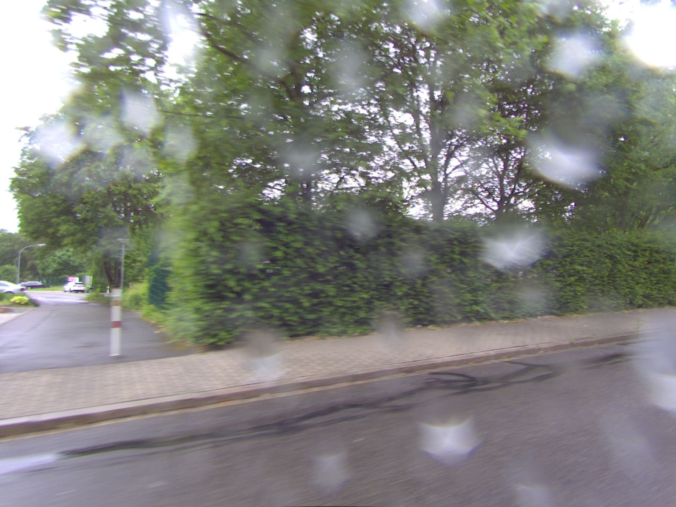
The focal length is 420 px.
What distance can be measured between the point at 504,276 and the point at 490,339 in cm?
315

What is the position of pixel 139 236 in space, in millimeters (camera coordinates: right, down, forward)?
(-11280, -928, 23504)

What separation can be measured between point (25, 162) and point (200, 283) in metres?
24.5

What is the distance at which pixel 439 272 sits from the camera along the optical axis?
924 centimetres

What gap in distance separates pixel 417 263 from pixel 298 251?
2650 mm

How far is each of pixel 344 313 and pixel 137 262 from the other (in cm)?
1717

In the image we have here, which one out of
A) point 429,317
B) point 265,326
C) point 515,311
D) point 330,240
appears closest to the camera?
point 265,326

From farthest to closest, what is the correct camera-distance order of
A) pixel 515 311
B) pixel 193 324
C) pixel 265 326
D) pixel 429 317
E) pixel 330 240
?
pixel 515 311
pixel 429 317
pixel 330 240
pixel 265 326
pixel 193 324

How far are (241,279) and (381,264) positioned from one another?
2863 mm

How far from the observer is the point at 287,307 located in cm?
735

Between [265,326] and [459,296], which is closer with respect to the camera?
[265,326]

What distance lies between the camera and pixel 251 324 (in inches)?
277

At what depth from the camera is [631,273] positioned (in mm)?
13334

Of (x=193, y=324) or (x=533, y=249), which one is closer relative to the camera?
(x=193, y=324)

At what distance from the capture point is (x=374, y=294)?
8.37 meters

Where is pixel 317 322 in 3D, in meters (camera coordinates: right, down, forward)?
(-0.38, 1.24, 7.76)

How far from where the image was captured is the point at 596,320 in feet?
33.3

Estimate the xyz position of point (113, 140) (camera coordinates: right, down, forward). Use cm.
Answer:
(-440, -214, 813)

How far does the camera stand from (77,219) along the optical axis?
24.5 metres

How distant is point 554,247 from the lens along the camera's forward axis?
1132 centimetres

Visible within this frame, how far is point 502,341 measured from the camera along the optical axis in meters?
7.56

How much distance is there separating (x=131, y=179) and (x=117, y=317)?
20.9 metres

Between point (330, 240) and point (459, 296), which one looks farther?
point (459, 296)
